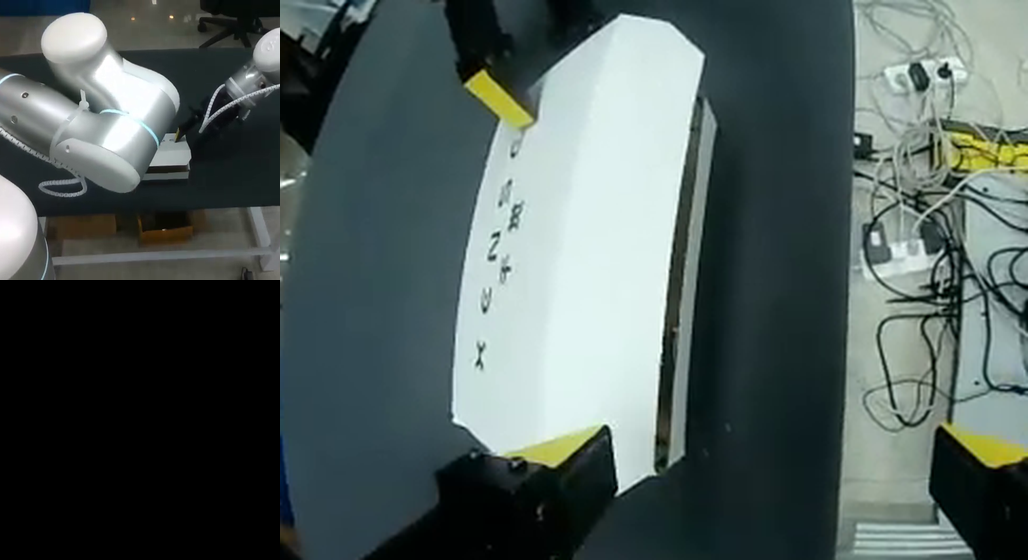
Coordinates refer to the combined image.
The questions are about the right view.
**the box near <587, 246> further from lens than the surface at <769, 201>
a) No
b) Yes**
a

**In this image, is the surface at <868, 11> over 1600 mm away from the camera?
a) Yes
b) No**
b

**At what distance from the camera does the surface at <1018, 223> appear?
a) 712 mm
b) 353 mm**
a

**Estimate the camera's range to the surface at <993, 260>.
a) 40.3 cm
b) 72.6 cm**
b

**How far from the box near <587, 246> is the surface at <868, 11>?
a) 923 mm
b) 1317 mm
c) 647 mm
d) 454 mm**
b

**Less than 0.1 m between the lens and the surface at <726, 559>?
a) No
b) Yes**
a

